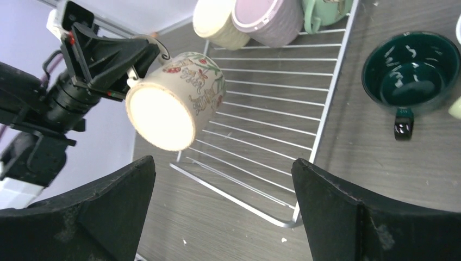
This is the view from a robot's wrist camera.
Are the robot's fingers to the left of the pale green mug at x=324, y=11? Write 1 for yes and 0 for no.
1

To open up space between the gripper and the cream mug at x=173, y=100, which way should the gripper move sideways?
Right.

